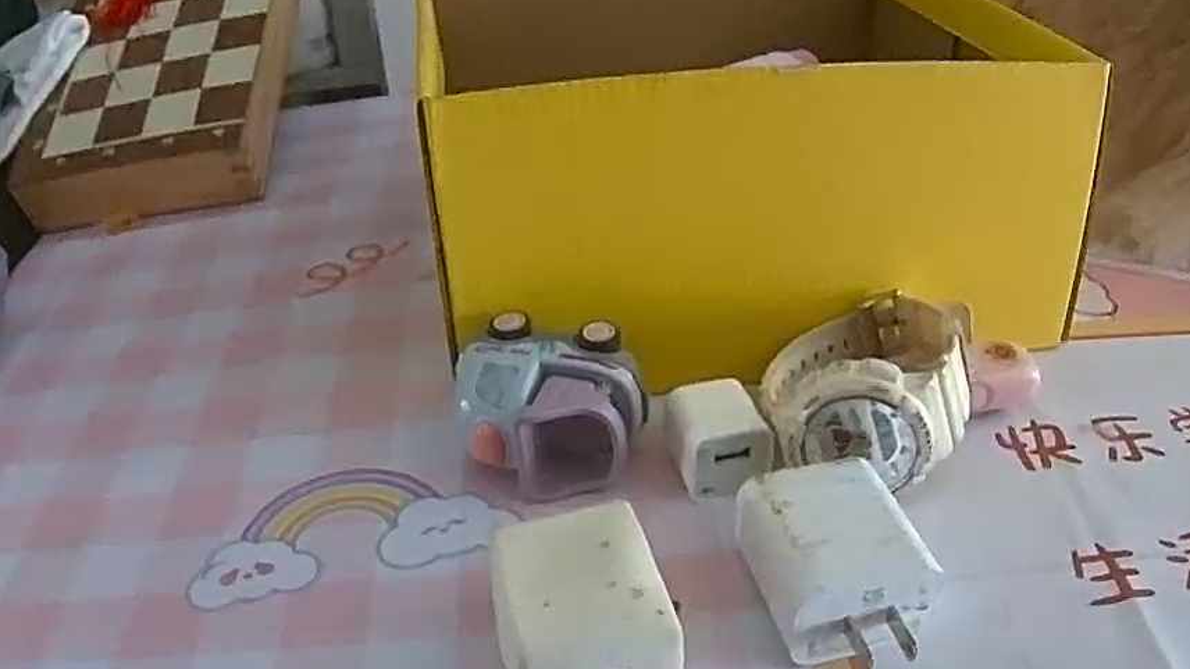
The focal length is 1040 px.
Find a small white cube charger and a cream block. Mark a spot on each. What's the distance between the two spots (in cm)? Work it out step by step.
Small white cube charger: pixel (716, 436), depth ≈ 30.8 cm
Cream block: pixel (584, 616), depth ≈ 24.8 cm
Offset across the image ≈ 6.4 cm
Depth offset = 30.8 - 24.8 = 6.0 cm
Straight-line distance = √(offset across the image² + depth offset²) = √(6.4² + 6.0²) = 8.8 cm
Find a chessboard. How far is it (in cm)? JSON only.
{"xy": [178, 53], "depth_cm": 54.5}
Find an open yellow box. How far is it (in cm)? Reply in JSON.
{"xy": [762, 192], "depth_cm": 31.7}
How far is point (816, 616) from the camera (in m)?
0.255
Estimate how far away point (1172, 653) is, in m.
0.251
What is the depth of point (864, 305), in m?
0.346
